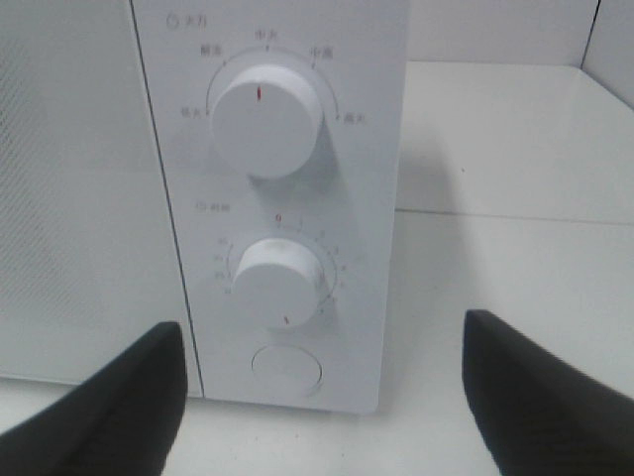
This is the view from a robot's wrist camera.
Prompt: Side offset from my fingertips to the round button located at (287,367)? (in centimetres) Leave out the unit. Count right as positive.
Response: -1.3

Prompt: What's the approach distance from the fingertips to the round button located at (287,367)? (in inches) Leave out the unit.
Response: 4.0

